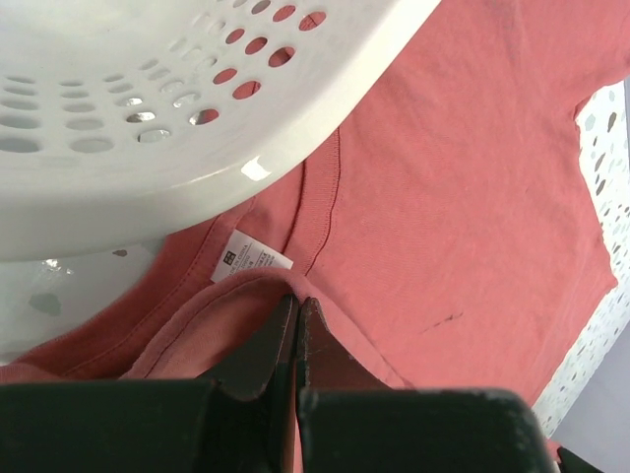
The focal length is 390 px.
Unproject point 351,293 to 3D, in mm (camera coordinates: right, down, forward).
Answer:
(19, 33, 237)

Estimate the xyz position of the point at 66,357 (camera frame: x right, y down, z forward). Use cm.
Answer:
(-10.2, 4.7, 15.1)

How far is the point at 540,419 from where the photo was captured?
64.9 cm

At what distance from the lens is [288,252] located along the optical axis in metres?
0.20

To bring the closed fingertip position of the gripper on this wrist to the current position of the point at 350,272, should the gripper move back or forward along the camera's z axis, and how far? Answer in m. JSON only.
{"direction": "forward", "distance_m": 0.082}

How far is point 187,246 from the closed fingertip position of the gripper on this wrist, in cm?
5.5

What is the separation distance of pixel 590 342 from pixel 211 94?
2.509ft

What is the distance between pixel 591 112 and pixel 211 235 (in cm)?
35.2

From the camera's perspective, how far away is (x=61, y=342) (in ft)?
0.49

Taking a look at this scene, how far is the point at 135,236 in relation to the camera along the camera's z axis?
66 mm

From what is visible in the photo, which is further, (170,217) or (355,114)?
(355,114)

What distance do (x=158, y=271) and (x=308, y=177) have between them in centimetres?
8.0

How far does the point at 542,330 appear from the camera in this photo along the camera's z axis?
0.46 m

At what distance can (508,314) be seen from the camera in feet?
1.28

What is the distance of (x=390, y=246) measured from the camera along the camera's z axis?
0.796 ft

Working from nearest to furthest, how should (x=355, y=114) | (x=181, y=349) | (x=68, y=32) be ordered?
(x=68, y=32), (x=181, y=349), (x=355, y=114)

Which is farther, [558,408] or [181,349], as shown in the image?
[558,408]

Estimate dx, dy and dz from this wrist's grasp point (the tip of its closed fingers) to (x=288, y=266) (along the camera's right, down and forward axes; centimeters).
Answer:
(-0.7, -1.2, 3.3)

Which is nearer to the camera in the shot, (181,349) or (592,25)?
(181,349)

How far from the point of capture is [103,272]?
0.15 m

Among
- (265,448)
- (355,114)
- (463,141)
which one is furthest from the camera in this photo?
(463,141)

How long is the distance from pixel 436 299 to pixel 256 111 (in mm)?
252

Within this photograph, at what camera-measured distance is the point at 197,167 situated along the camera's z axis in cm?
6.9

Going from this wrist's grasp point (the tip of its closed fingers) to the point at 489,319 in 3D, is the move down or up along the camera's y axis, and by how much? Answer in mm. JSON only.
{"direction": "down", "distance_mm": 53}

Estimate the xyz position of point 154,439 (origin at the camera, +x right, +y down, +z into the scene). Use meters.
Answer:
(-0.013, 0.016, 0.030)

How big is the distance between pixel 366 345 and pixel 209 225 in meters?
0.15

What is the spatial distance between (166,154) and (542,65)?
0.29 metres
